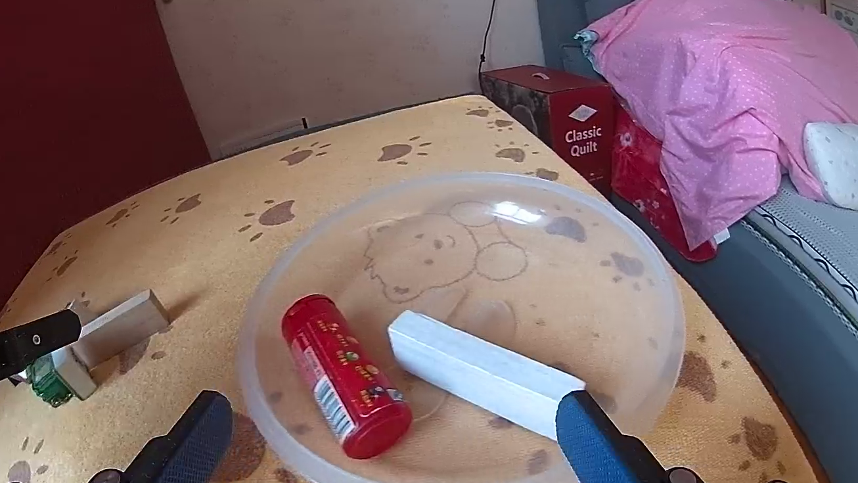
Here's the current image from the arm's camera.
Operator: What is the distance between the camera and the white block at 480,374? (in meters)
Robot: Estimated at 0.162 m.
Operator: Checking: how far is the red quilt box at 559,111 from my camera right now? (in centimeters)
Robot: The depth is 114.7 cm.
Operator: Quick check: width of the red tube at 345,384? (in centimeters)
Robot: Probably around 3.1 cm.
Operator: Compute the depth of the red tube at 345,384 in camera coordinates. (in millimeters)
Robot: Approximately 170 mm.
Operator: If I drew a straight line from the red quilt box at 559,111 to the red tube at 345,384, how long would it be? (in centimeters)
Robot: About 126.0 cm apart.
